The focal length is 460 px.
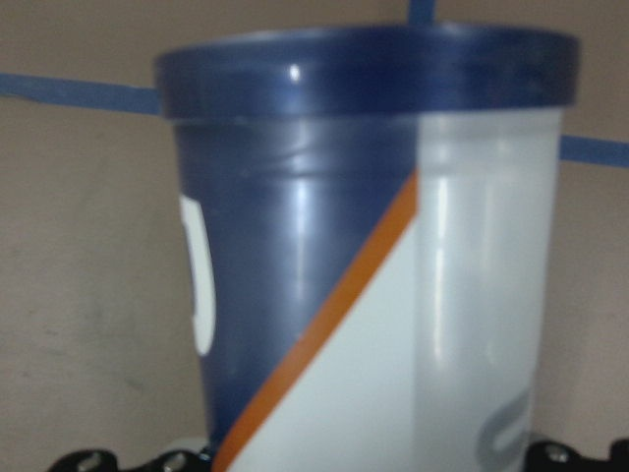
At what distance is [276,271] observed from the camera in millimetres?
124

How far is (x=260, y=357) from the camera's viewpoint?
12.7 cm

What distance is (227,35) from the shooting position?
6.65 inches

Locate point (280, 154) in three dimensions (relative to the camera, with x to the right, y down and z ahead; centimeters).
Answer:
(-0.9, -2.2, 12.3)

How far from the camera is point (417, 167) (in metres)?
0.115

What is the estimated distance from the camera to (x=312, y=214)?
0.391ft

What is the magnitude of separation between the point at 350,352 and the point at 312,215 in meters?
0.037

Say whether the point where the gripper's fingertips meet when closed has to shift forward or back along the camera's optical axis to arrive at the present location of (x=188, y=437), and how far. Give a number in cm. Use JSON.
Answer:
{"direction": "forward", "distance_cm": 4.9}

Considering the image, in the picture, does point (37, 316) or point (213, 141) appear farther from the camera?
point (37, 316)

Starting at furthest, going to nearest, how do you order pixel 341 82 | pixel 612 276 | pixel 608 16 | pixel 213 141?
pixel 612 276, pixel 608 16, pixel 213 141, pixel 341 82

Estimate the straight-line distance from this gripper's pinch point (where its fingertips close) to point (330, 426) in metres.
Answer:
0.043

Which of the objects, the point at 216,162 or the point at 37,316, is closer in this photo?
the point at 216,162

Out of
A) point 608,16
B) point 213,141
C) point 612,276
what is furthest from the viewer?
point 612,276

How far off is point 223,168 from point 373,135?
0.047 m

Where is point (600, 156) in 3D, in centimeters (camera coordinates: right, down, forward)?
(11.2, -3.2, 18.0)

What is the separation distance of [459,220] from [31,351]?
0.619 feet

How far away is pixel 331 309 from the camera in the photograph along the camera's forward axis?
0.396ft

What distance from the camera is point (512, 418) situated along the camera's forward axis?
0.129 metres

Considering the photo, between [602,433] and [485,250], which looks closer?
[485,250]

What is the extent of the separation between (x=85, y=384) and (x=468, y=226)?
179 mm

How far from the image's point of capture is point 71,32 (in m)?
0.169

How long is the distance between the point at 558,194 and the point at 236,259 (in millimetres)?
132

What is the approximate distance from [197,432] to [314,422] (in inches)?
4.42

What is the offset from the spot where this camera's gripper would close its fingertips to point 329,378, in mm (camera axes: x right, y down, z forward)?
(-9, -21, -42)

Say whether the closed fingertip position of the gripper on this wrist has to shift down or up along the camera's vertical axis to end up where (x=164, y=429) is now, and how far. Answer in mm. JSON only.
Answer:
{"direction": "down", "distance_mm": 30}

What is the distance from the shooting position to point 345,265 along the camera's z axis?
11.9 cm

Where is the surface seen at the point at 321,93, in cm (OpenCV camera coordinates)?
(0.2, -3.6, 11.3)
